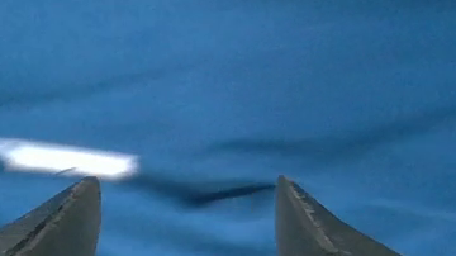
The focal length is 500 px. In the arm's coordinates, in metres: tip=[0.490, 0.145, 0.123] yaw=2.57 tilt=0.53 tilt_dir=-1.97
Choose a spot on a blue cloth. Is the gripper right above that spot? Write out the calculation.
Blue cloth: at (424, 99)
Spot straight below the gripper: (215, 94)
Offset right in the picture: about 0.098 m
Offset up in the picture: about 0.003 m
Picture right, in the arm's axes = (cos(yaw), sin(yaw)) = (cos(2.57), sin(2.57)) = (-0.841, 0.541)
Picture up, in the arm's axes = (-sin(yaw), cos(yaw)) = (-0.541, -0.841)
Move = offset right * picture right + offset up * picture up = 0.098 * (-0.841, 0.541) + 0.003 * (-0.541, -0.841) = (-0.084, 0.050) m
Target = tip + move = (0.490, 0.145) + (-0.084, 0.050) = (0.406, 0.195) m
Length of the move = sqrt((-0.084)^2 + 0.050^2) = 0.098 m
Lined up (within 0.02 m)? 0.098 >= 0.02, so no
